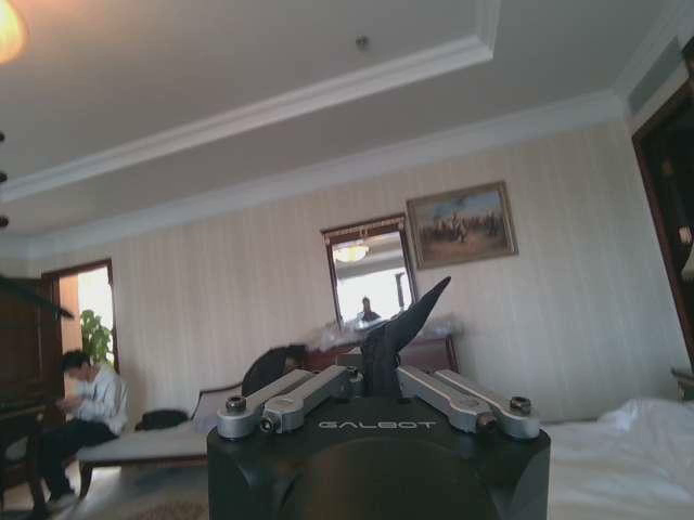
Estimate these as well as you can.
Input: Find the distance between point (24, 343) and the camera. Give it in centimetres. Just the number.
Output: 433.9
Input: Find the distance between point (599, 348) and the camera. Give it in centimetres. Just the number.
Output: 315.6
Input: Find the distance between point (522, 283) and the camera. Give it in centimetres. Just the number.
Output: 335.6
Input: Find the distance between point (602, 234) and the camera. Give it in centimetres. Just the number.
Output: 323.0
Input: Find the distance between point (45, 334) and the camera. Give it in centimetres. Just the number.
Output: 454.2
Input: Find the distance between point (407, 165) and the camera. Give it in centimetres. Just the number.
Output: 370.9
